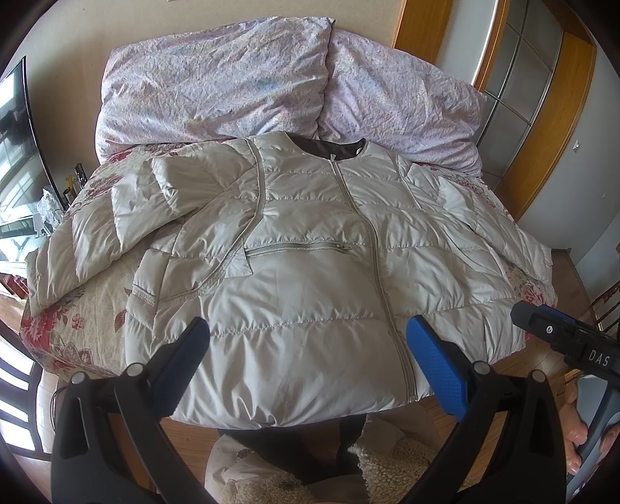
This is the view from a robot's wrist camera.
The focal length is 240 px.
Prompt: What is the distance between the camera and the spot at pixel (282, 232), in centimetres?
Response: The camera is separated from the spot at pixel (282, 232) by 27.4 cm.

Prompt: What is the distance between the camera and the spot at pixel (182, 283), in centimetres?
Response: The camera is separated from the spot at pixel (182, 283) by 23.7 cm.

Prompt: What is the distance between the camera and the spot at pixel (454, 170), in centimetres?
Response: The camera is separated from the spot at pixel (454, 170) by 57.0 cm.

Prompt: What is the distance between the camera and the spot at pixel (359, 64), in centimetres?
Response: The camera is separated from the spot at pixel (359, 64) by 42.5 cm.

Prompt: What is the distance between the camera and the spot at pixel (286, 378), in centimetres?
Response: The camera is separated from the spot at pixel (286, 378) by 17.0 cm.

Prompt: What is the distance between the camera and the spot at pixel (364, 170), in centimetres?
Response: The camera is separated from the spot at pixel (364, 170) by 45.2 cm.

Prompt: how far away is the spot at pixel (283, 380) from the camera in this shot
[centimetres]
Response: In this image, the depth of the spot at pixel (283, 380) is roughly 16.8 cm.

